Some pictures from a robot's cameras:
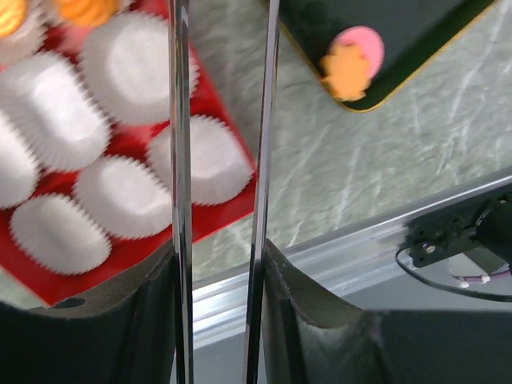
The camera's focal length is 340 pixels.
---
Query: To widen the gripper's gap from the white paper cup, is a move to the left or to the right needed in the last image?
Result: right
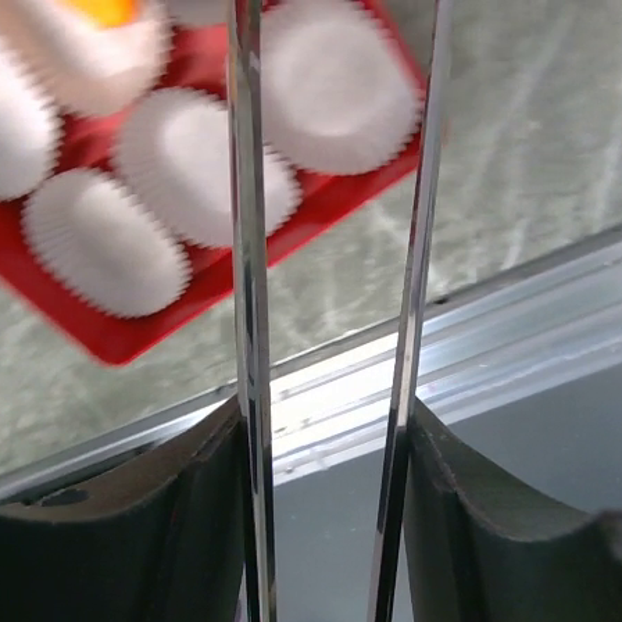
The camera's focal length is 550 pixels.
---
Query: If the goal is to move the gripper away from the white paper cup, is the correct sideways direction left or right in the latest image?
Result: right
